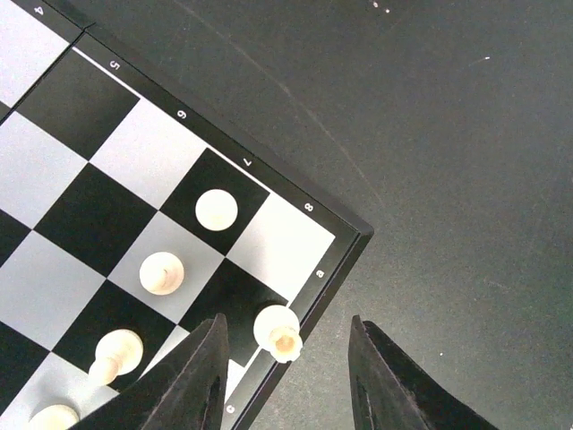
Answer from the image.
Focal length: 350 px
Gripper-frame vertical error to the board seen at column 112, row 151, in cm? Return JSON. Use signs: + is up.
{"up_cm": 3.6}
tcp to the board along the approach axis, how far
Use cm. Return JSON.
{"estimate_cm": 5.8}
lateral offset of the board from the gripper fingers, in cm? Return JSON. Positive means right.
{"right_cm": -6.9}
